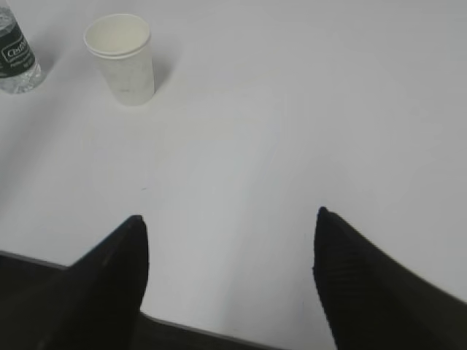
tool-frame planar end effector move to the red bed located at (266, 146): Not in the image
